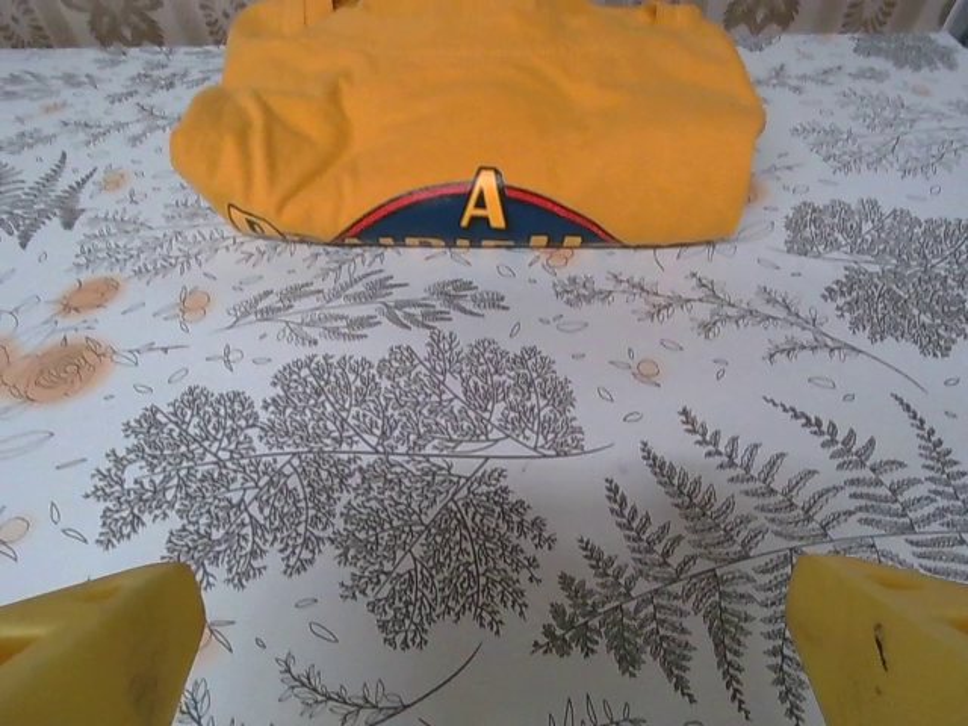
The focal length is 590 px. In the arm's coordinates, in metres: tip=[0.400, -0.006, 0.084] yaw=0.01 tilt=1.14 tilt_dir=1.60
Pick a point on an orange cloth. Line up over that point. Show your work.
Orange cloth: at (623, 114)
Going straight down, the gripper lands at: (502, 686)
Gap right in the picture ≈ 0.051 m
Gap up in the picture ≈ 0.180 m
Picture right, in the arm's axes = (cos(yaw), sin(yaw)) = (cos(0.01), sin(0.01)) = (1.000, 0.010)
Picture up, in the arm's axes = (-sin(yaw), cos(yaw)) = (-0.010, 1.000)
Move = gap right * picture right + gap up * picture up = 0.051 * (1.000, 0.010) + 0.180 * (-0.010, 1.000) = (0.049, 0.181) m
Target = tip + move = (0.400, -0.006) + (0.049, 0.181) = (0.449, 0.175) m
Length of the move = sqrt(0.049^2 + 0.181^2) = 0.188 m
Already lined up (within 0.02 m)? 0.188 >= 0.02, so no
